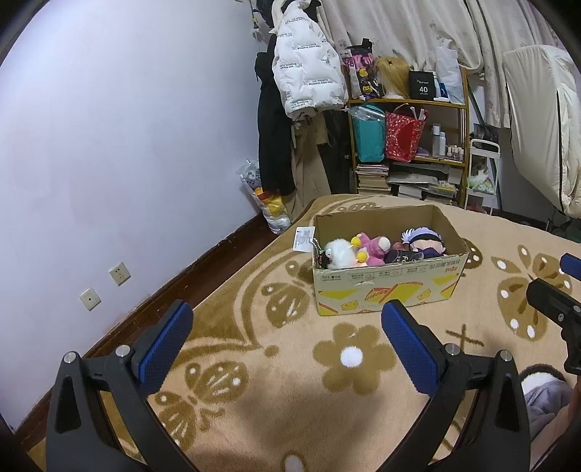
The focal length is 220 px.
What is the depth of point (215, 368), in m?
0.30
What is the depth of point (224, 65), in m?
0.98
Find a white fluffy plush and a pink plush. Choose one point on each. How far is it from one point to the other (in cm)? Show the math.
White fluffy plush: pixel (339, 253), depth ≈ 31.3 cm
Pink plush: pixel (374, 249), depth ≈ 33.6 cm
Difference in the image plane ≈ 6.3 cm
Depth difference = 33.6 - 31.3 = 2.3 cm
Distance = sqrt(difference in the image plane^2 + depth difference^2) = sqrt(6.3^2 + 2.3^2) = 6.7 cm
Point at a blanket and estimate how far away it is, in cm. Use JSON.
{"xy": [254, 381], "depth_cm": 26.0}
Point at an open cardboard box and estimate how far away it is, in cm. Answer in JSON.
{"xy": [388, 290], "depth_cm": 29.8}
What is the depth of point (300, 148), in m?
1.16
